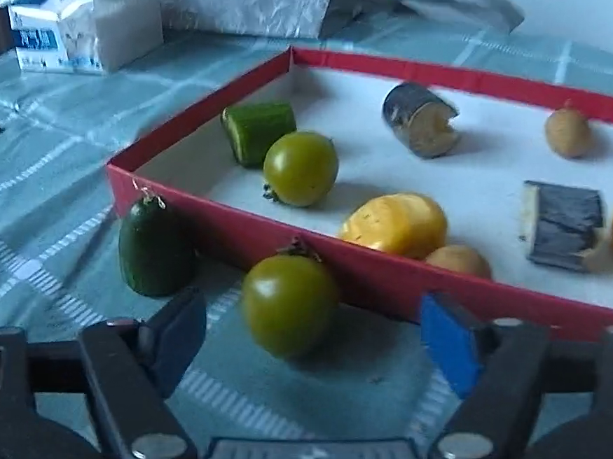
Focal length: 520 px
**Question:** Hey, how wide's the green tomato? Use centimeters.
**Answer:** 3.4

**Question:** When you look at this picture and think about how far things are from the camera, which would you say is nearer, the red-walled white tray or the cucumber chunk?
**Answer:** red-walled white tray

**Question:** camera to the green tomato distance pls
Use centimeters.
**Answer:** 23.5

